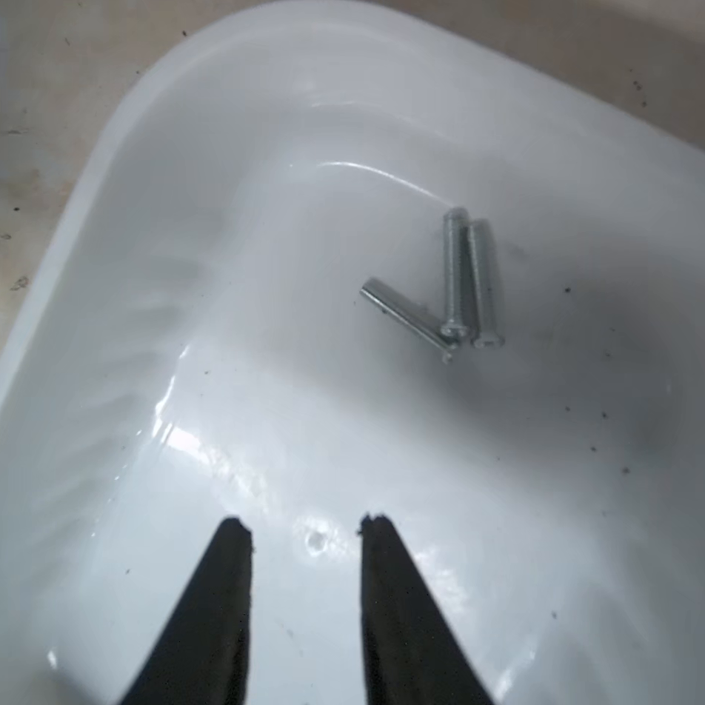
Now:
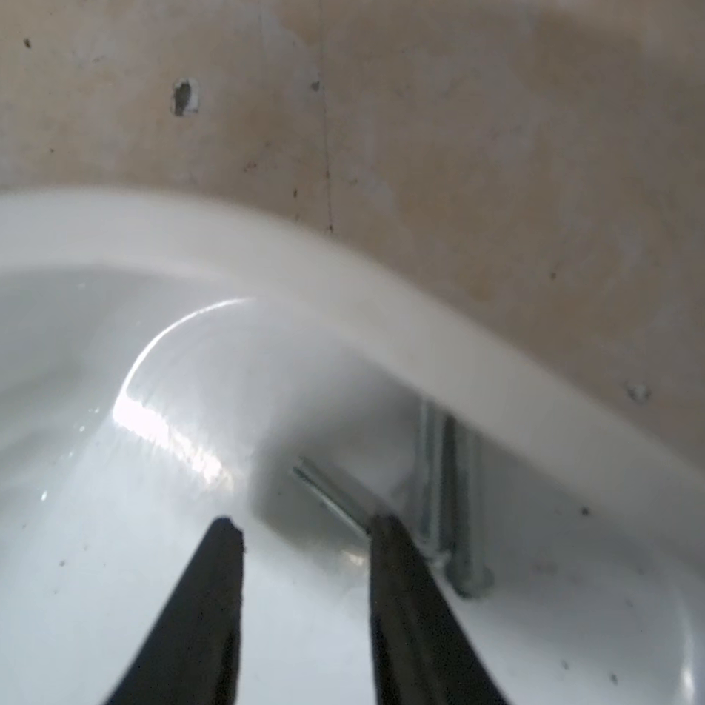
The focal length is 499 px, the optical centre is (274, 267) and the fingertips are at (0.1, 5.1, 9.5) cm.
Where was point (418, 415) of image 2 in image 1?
[445, 234]
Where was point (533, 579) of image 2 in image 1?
[534, 346]
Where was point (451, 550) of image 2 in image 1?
[469, 327]
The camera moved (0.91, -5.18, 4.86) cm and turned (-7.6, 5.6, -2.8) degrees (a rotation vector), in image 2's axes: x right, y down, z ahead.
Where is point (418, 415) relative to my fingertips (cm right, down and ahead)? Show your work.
Same point in image 1: (445, 234)
Lens distortion: small
Corrected for the turn = (445, 234) rotated by (7.6, -5.6, 2.8) degrees = (397, 176)
Parallax in y = 176 - 415 = -239 px
Pixels from centre = 176 - 267 = -91 px
Depth = (focal length * move down - pixels from centre * move ahead) / parallax = (499 * (-5.18) - (-91) * 4.86) / (-239) = (-2584.82 - (-442.26)) / (-239) = -2142.56 / (-239) = 9.0 cm
Right of the camera ~ 2.6 cm
Down from the camera ~ 2.5 cm
Offset = (right, down, depth) - fingertips = (2.6, 2.5, 9.0) - (0.1, 5.1, 9.5) = (2.5, -2.6, -0.5) cm
Between the fingers? no
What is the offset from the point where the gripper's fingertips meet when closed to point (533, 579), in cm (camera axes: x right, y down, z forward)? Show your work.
Same point in image 1: (534, 346)
Lens distortion: small
Corrected for the turn = (534, 346) rotated by (7.6, -5.6, 2.8) degrees = (470, 288)
Parallax in y = 288 - 579 = -291 px
Pixels from centre = 288 - 267 = 21 px
Depth = (focal length * move down - pixels from centre * move ahead) / parallax = (499 * (-5.18) - 21 * 4.86) / (-291) = (-2584.82 - 102.06) / (-291) = -2686.88 / (-291) = 9.2 cm
Right of the camera ~ 4.8 cm
Down from the camera ~ 5.4 cm
Offset = (right, down, depth) - fingertips = (4.8, 5.4, 9.2) - (0.1, 5.1, 9.5) = (4.7, 0.3, -0.3) cm
Between the fingers? maybe
